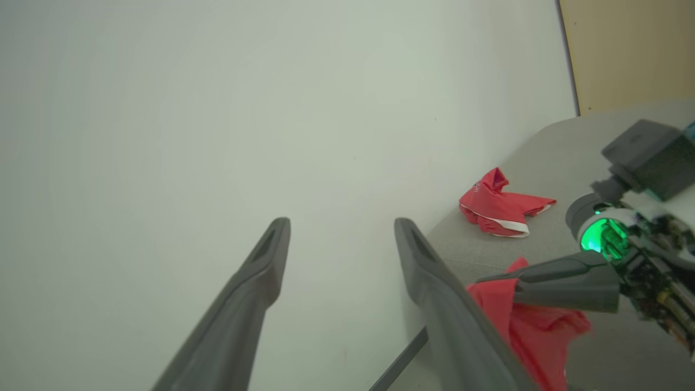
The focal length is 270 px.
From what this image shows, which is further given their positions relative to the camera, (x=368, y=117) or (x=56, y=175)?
(x=368, y=117)

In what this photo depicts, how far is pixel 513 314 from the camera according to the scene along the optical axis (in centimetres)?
19.0

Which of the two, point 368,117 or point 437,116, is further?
point 437,116

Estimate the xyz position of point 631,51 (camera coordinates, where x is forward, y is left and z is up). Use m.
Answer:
(1.219, -1.412, 0.686)

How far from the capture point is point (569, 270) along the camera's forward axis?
18.1 centimetres

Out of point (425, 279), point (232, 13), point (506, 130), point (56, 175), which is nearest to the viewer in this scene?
point (425, 279)

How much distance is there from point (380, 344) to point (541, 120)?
46.73 inches

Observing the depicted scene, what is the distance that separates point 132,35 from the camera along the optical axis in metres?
0.404

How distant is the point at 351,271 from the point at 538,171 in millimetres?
592

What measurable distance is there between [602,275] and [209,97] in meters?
0.557

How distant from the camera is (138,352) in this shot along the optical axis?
40.5 cm

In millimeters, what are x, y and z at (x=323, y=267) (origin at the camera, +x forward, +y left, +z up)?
(588, 52, -173)

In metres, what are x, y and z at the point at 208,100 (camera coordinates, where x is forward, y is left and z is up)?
(0.467, 0.245, 0.156)

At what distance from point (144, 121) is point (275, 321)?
429 mm

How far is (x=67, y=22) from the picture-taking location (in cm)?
35.8

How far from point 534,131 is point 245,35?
1.209 m

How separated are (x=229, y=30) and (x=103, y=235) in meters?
0.406

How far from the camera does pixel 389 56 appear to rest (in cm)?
67.5

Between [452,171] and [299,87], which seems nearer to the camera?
[299,87]

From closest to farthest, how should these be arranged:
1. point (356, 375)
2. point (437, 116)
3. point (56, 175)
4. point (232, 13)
point (56, 175) < point (232, 13) < point (356, 375) < point (437, 116)

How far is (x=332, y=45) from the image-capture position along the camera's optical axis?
0.592 meters

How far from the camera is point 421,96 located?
0.742 meters

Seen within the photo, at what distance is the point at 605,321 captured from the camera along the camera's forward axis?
0.367m
